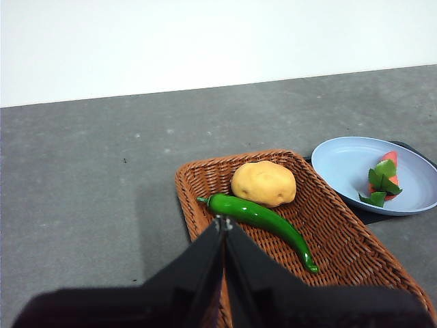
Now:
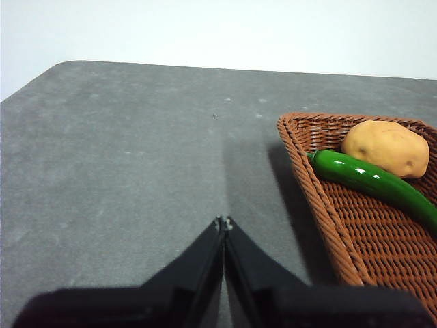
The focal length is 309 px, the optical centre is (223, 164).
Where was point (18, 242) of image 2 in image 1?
out of view
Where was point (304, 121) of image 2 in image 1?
[199, 168]
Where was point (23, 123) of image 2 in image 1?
out of view
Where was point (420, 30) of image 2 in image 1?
[301, 37]
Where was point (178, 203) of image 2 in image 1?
[98, 271]
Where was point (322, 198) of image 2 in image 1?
hidden
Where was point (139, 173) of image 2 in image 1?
[58, 246]
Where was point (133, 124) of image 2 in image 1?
[45, 188]
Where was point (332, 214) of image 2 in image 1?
hidden
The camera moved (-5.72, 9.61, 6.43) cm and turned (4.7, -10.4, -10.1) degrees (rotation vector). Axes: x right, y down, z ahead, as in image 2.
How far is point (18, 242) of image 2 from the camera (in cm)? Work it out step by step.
Same point in image 1: out of view, so can't triangulate
Depth ≈ 26.1 cm
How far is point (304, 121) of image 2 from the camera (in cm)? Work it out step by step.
Same point in image 1: (199, 168)
Lens distortion: small
Without the rotation = (199, 168) rotated by (-4.7, 10.4, 10.1) degrees = (252, 194)
Shift in y = 194 - 121 = 73 px
Pixels from centre = 194 - 164 = 30 px
Depth = (focal length × move down - pixels from centre × move ahead) / shift = (309 × 9.61 - 30 × 6.43) / 73 = (2969.49 - 192.9) / 73 = 2776.59 / 73 = 38.0 cm
